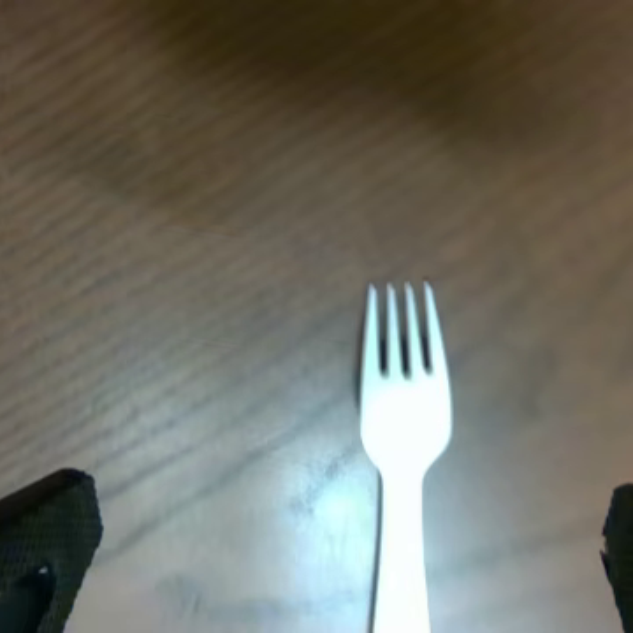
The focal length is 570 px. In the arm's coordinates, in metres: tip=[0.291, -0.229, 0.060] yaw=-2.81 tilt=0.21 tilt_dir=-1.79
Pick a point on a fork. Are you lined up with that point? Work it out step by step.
Fork: at (405, 384)
Where the gripper would land: (318, 374)
Offset right in the image ≈ 0.026 m
Offset up in the image ≈ -0.002 m
Image right, in the arm's axes = (cos(yaw), sin(yaw)) = (cos(-2.81), sin(-2.81)) = (-0.946, -0.326)
Image up, in the arm's axes = (-sin(yaw), cos(yaw)) = (0.326, -0.946)
Move = offset right × image right + offset up × image up = 0.026 × (-0.946, -0.326) + (-0.002) × (0.326, -0.946) = (-0.025, -0.007) m
Target = tip + move = (0.291, -0.229) + (-0.025, -0.007) = (0.266, -0.236) m
Distance to move = √((-0.025)² + (-0.007)²) = 0.026 m
Lined up (within 0.02 m)? 0.026 ≥ 0.02, so no
